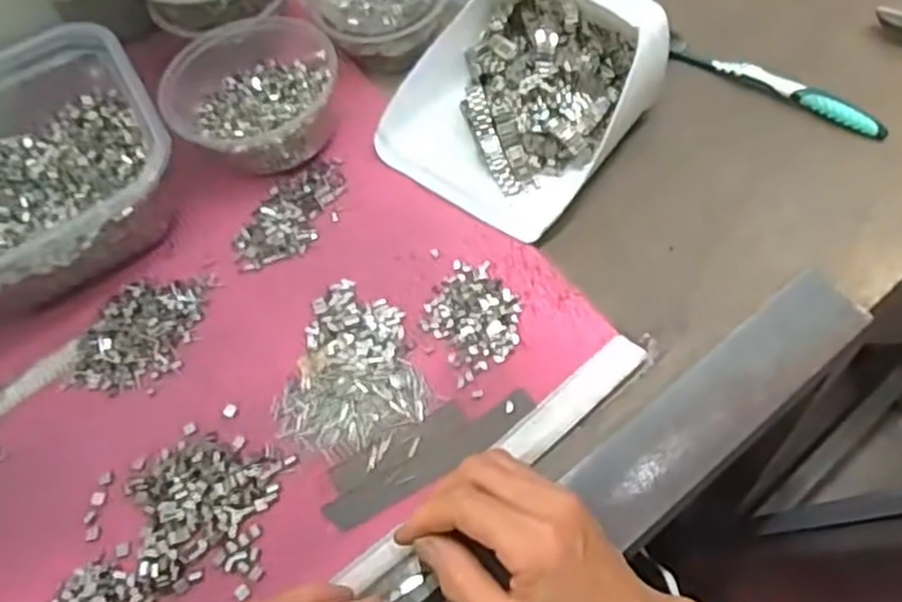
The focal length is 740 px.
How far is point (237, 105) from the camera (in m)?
0.501
